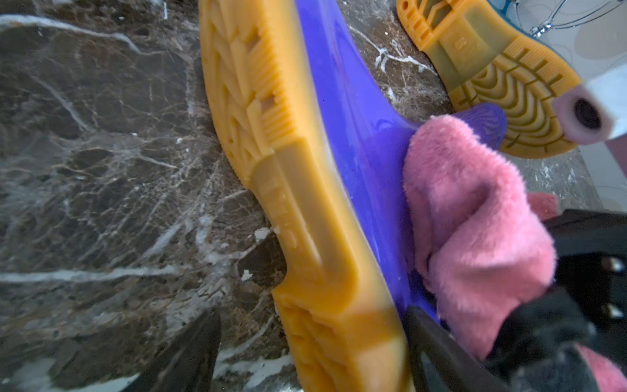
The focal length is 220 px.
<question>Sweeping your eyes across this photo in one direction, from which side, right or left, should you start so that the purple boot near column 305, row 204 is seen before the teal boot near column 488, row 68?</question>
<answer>Left.</answer>
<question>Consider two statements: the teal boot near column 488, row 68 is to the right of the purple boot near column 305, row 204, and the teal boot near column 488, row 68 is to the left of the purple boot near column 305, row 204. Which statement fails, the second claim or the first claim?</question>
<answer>The second claim.</answer>
